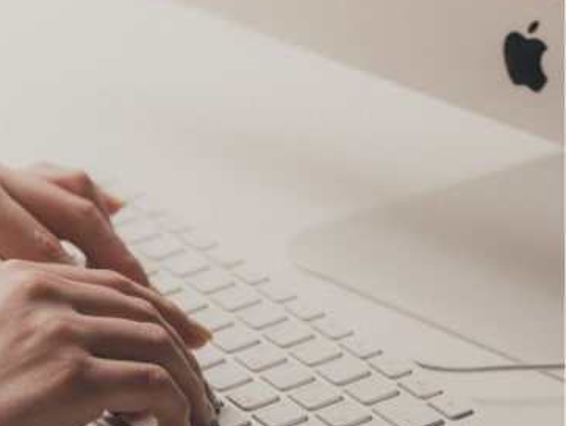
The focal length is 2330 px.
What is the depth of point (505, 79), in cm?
97.8
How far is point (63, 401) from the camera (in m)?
0.84
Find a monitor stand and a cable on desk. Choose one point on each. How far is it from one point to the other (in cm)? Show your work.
Monitor stand: pixel (462, 257), depth: about 101.8 cm
Cable on desk: pixel (490, 367), depth: about 94.0 cm
Offset across the image: about 4.9 cm
Depth offset = 101.8 - 94.0 = 7.8 cm
Total distance = sqrt(offset across the image^2 + depth offset^2) = sqrt(4.9^2 + 7.8^2) = 9.2 cm
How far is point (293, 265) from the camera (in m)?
1.03
